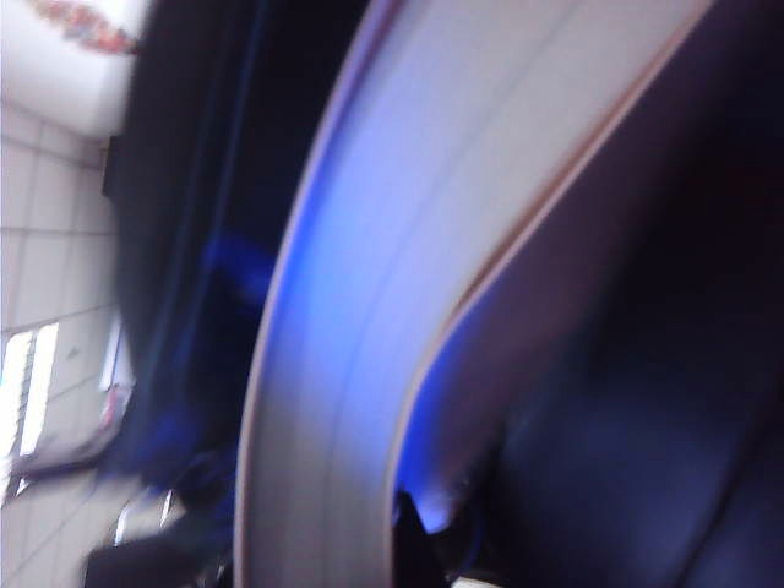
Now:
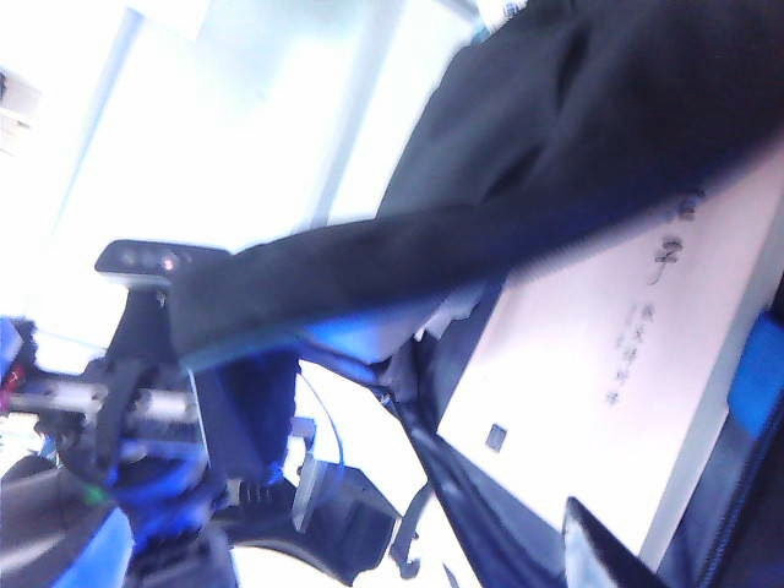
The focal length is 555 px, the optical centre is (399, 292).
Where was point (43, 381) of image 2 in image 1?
moved
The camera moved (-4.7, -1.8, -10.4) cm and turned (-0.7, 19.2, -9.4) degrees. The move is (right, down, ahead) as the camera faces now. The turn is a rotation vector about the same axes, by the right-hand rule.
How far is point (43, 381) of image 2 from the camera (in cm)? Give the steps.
In image 1: it moved, so can't triangulate
Depth ~ 23.4 cm
